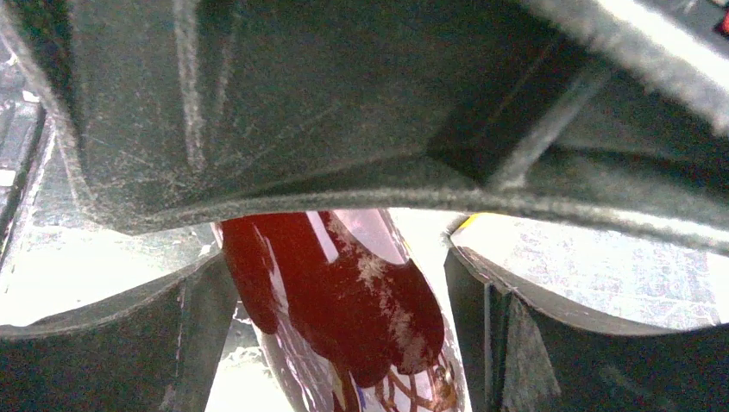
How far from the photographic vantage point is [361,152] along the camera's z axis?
5.1 cm

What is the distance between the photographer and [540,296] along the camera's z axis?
0.089 m

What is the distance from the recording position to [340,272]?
0.098 m

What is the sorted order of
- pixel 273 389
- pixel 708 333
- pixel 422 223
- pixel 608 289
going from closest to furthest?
pixel 708 333 < pixel 273 389 < pixel 422 223 < pixel 608 289

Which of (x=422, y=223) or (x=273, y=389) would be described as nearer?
(x=273, y=389)

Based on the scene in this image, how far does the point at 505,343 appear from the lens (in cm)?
9.0

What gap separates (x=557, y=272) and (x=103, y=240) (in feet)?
1.259

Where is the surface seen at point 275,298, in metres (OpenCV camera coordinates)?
(-0.023, 0.024, 0.098)

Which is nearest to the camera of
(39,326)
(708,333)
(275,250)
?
(708,333)

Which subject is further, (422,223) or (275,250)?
(422,223)

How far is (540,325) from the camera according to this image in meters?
0.073

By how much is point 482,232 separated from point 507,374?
0.807 feet

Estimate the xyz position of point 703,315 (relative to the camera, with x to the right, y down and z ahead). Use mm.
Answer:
(412, 134, 448)

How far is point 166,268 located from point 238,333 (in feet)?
0.204

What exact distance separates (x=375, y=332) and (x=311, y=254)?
2.8cm

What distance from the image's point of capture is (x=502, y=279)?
102 mm

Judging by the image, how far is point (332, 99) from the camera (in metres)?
0.047

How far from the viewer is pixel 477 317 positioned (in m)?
0.111

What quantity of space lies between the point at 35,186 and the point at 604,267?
0.495 m

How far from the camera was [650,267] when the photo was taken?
432mm

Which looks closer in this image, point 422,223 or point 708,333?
point 708,333

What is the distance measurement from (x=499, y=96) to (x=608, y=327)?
4.8 cm

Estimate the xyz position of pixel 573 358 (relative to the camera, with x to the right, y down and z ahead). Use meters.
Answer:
(0.035, 0.025, 0.062)
